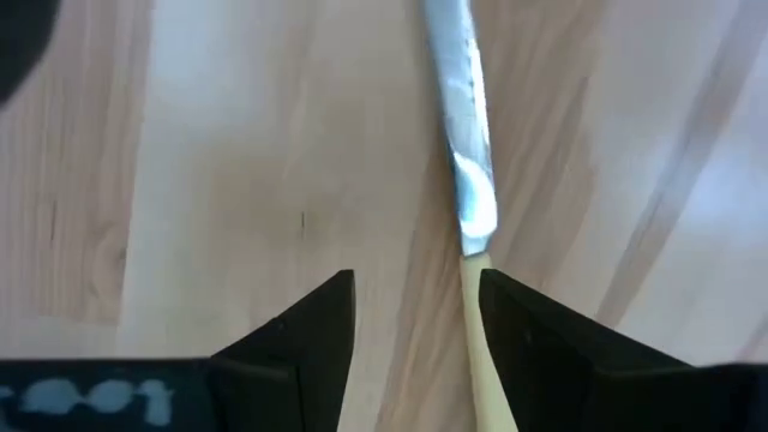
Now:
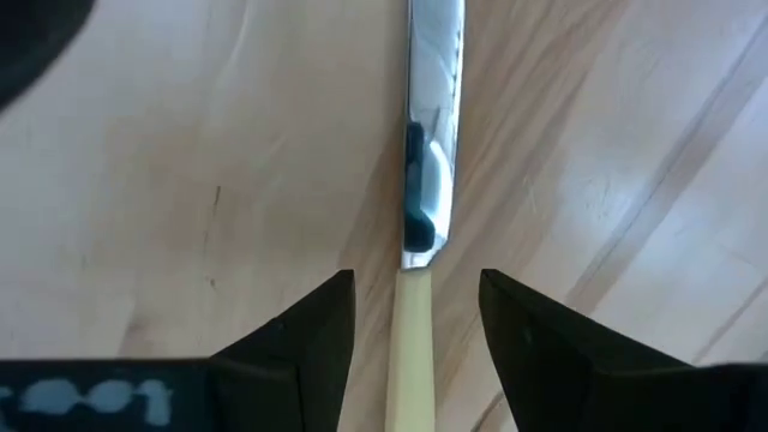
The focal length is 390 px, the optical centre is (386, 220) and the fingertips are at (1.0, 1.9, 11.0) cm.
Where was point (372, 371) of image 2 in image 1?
[451, 363]
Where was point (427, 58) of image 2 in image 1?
[451, 76]
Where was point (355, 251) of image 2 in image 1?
[421, 245]
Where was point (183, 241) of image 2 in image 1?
[277, 255]
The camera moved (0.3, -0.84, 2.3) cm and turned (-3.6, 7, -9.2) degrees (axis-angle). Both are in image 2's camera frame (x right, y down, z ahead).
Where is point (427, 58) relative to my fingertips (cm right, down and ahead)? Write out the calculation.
Same point in image 1: (451, 76)
Lens distortion: small
Corrected for the turn = (451, 76) rotated by (3.6, -7, 9.2) degrees = (428, 59)
Parallax in x = 428 − 427 = 1 px, too small to triangulate
Estimated depth ≈ 10.3 cm
Right of the camera = (x − centre x) × depth ÷ focal length = (427 − 386) × 10.3 ÷ 390 = 1.1 cm
Down from the camera = (y − centre y) × depth ÷ focal length = (58 − 220) × 10.3 ÷ 390 = -4.3 cm
From the fingertips = (right, down, depth) − fingertips = (1.1, -4.3, 10.3) − (1.0, 1.9, 11.0) = (0.1, -6.2, -0.7) cm
Between the fingers? no
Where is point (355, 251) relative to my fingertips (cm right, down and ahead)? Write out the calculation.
Same point in image 1: (421, 245)
Lens distortion: small
Corrected for the turn = (421, 245) rotated by (3.6, -7, 9.2) degrees = (371, 222)
Parallax in y = 222 − 251 = -29 px
Pixels from centre = 222 − 220 = 2 px
Depth = (focal length × move down − pixels from centre × move ahead) ÷ parallax = (390 × (-0.84) − 2 × 2.3) ÷ (-29) = (-327.6 − 4.6) ÷ (-29) = -332.2 ÷ (-29) = 11.5 cm
Right of the camera = (x − centre x) × depth ÷ focal length = (355 − 386) × 11.5 ÷ 390 = -0.9 cm
Down from the camera = (y − centre y) × depth ÷ focal length = (251 − 220) × 11.5 ÷ 390 = 0.9 cm
From the fingertips = (right, down, depth) − fingertips = (-0.9, 0.9, 11.5) − (1.0, 1.9, 11.0) = (-1.9, -1.0, 0.5) cm
Between the fingers? maybe
